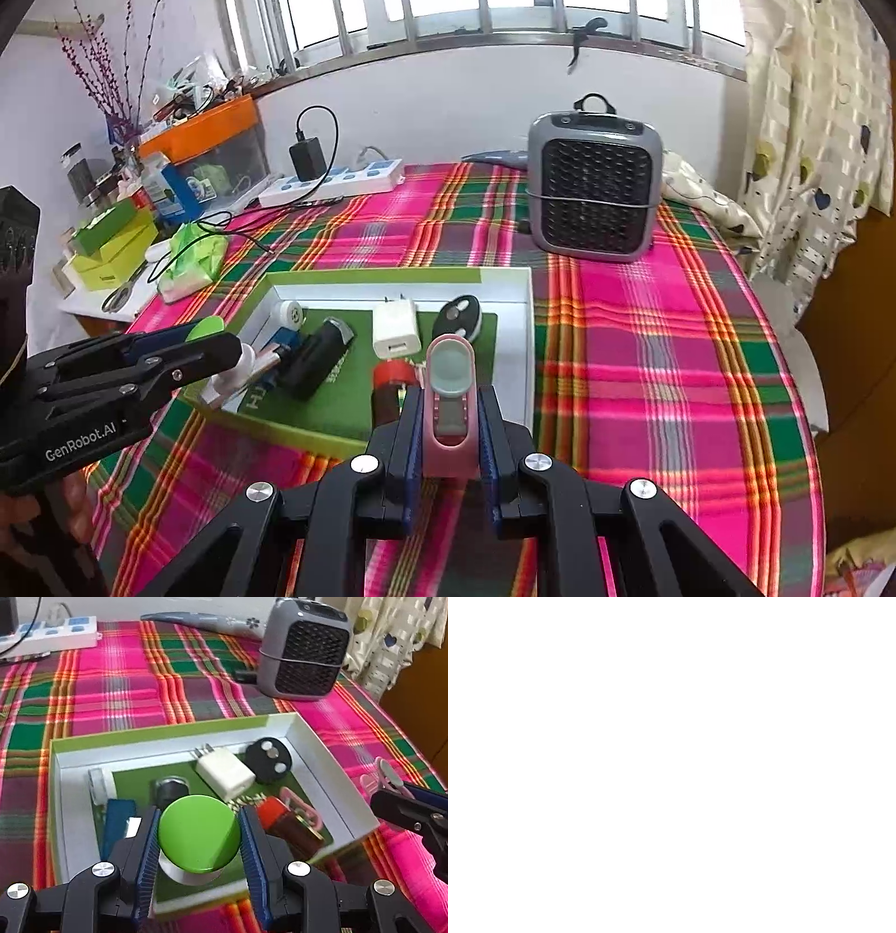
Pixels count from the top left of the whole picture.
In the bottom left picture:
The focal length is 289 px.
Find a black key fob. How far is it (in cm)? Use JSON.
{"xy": [267, 760], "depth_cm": 25.7}
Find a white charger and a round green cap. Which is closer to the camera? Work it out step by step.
White charger: pixel (225, 773), depth ~ 23.1 cm
Round green cap: pixel (199, 836), depth ~ 10.8 cm
Compare the depths: 10.8 < 23.1
Closer to the camera: round green cap
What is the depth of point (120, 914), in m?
0.065
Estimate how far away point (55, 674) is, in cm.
33.0
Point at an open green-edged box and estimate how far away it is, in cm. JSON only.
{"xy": [316, 749], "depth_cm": 26.7}
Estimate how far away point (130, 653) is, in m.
0.400
